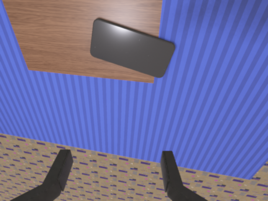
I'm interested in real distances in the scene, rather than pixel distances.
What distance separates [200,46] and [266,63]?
0.394 feet

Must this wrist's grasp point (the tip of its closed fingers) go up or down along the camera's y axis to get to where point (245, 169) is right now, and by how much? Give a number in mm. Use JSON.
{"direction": "down", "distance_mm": 150}

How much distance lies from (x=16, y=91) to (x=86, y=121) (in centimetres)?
19.5

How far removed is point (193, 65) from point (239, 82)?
9.7 cm

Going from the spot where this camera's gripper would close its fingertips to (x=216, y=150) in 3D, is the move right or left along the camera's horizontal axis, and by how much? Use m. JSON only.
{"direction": "right", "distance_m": 0.233}

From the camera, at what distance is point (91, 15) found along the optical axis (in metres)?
0.311

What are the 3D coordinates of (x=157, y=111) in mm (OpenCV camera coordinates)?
(57, 27, 418)

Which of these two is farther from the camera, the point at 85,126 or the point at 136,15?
the point at 85,126

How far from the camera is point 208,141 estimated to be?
1.471ft

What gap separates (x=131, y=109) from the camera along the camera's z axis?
42.8 cm

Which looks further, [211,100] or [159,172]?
[159,172]

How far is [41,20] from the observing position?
13.06 inches

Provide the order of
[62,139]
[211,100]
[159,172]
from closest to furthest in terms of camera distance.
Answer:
[211,100] → [62,139] → [159,172]

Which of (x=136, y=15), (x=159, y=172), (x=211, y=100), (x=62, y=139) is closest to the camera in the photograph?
(x=136, y=15)

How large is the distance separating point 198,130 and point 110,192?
2330 millimetres

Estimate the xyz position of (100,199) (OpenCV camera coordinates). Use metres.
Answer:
(-0.491, 1.468, 2.564)

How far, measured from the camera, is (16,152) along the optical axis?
2144 mm

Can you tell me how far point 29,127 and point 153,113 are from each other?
391mm

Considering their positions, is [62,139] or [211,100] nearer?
[211,100]

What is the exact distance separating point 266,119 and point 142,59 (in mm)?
303

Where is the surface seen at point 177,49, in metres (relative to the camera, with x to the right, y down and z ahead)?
(0.081, -0.095, 0.322)

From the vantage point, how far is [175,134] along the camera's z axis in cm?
45.3

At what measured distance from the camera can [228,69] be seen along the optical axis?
329 millimetres

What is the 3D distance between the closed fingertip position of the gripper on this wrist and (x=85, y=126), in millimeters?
381

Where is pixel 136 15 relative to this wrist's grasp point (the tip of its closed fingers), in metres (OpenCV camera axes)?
(0.018, -0.191, 0.163)

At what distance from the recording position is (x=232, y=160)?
18.74 inches

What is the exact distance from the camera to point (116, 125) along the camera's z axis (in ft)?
1.538
